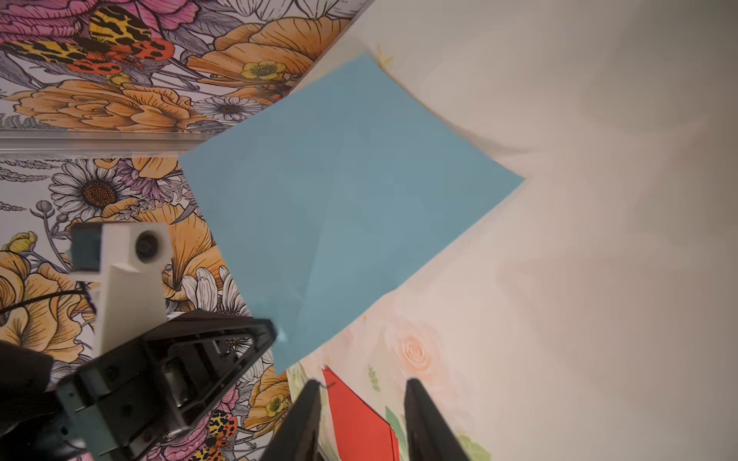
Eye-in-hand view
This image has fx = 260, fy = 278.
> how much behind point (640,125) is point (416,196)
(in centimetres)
8.5 centimeters.
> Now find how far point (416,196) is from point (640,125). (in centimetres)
12.9 centimeters.
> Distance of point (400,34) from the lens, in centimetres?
23.5 centimeters.
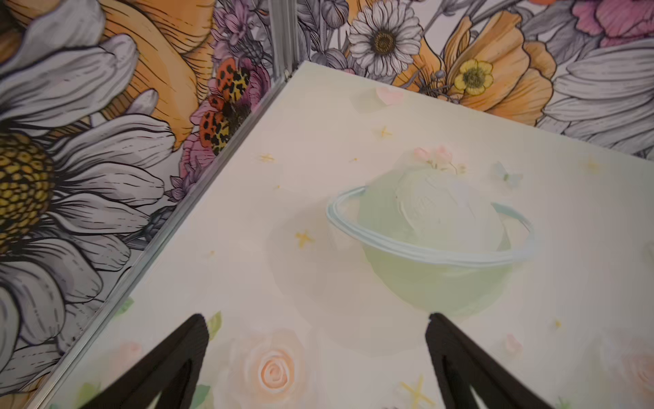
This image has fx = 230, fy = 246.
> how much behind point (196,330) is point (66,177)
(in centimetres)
11.3 centimeters.
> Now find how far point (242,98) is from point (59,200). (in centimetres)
26.8 centimeters.
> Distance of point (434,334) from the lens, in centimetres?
9.1 centimeters.
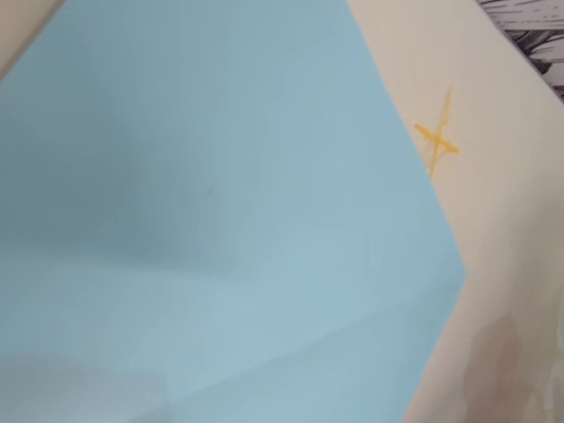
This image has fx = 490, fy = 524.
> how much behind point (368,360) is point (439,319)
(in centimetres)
3.9 centimeters.
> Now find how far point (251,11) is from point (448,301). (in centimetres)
15.3 centimeters.
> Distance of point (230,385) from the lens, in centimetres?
13.8 centimeters.
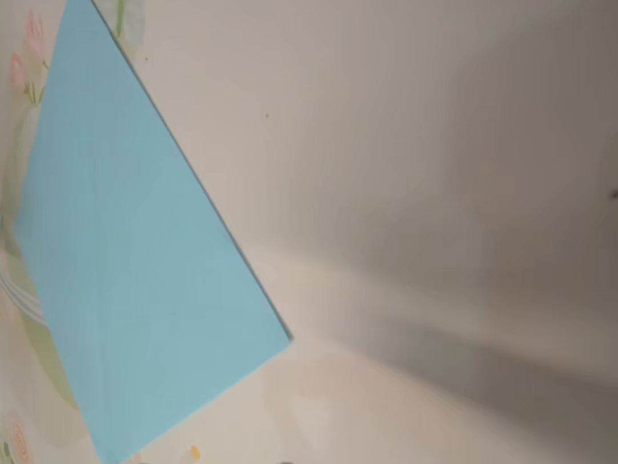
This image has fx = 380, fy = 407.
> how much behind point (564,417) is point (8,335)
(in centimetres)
20.6 centimeters.
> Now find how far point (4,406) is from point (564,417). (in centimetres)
48.1 centimeters.
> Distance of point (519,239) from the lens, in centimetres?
10.2 centimeters.
